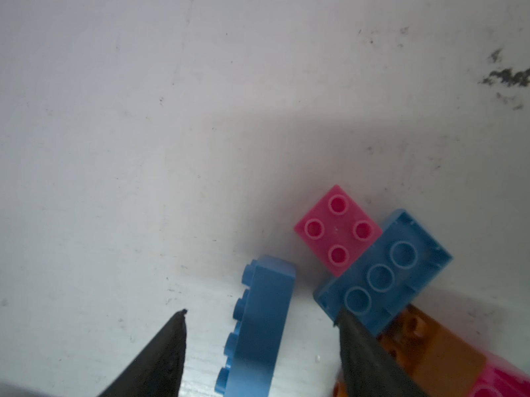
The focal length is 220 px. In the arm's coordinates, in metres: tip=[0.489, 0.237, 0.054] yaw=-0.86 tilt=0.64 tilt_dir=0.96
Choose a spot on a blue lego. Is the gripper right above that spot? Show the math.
Blue lego: at (404, 259)
Where the gripper would land: (264, 315)
Offset right in the picture ≈ 0.069 m
Offset up in the picture ≈ 0.022 m
Picture right, in the arm's axes = (cos(yaw), sin(yaw)) = (cos(-0.86), sin(-0.86)) = (0.652, -0.758)
Picture up, in the arm's axes = (-sin(yaw), cos(yaw)) = (0.758, 0.652)
Move = offset right × picture right + offset up × picture up = 0.069 × (0.652, -0.758) + 0.022 × (0.758, 0.652) = (0.062, -0.038) m
Goal = tip + move = (0.489, 0.237) + (0.062, -0.038) = (0.551, 0.199) m
Distance to move = √(0.062² + (-0.038)²) = 0.073 m
Lined up (within 0.02 m)? 0.073 ≥ 0.02, so no
